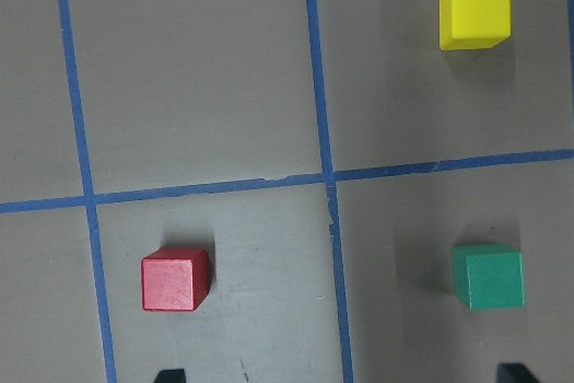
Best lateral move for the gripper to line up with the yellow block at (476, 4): right.
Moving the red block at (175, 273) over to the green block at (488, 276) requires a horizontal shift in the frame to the right.
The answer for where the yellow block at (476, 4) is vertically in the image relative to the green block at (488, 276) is up.
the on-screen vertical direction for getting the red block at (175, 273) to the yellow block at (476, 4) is up
